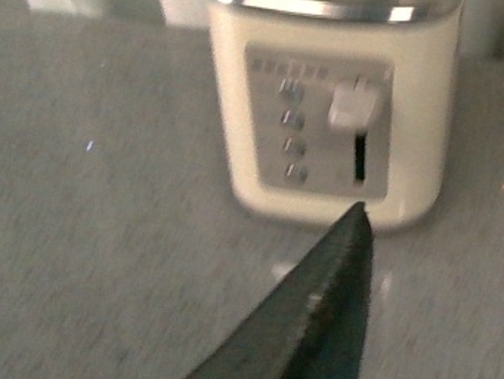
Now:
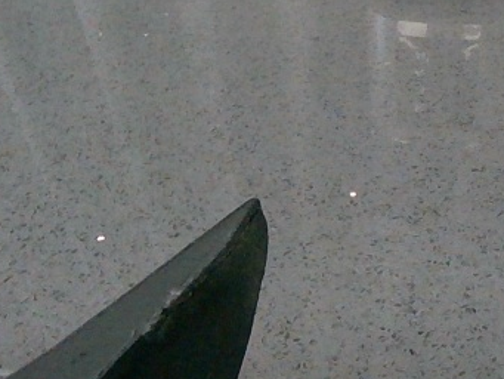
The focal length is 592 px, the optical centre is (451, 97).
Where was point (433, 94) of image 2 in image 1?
out of view
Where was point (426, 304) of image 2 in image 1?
out of view
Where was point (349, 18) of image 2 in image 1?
[187, 299]
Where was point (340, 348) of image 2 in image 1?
out of view
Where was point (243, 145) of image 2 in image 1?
out of view
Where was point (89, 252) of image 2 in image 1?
out of view
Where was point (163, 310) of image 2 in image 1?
on the gripper
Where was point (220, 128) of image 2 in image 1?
out of view
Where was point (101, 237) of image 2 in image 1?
out of view
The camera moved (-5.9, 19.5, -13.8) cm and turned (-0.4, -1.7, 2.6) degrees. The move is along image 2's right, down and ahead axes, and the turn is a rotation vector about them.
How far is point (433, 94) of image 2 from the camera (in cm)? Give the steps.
Match in image 1: out of view, so can't triangulate
Depth by eye ≈ 40.6 cm
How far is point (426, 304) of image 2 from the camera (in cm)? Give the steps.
Match in image 1: out of view, so can't triangulate
Depth by eye ≈ 25.9 cm
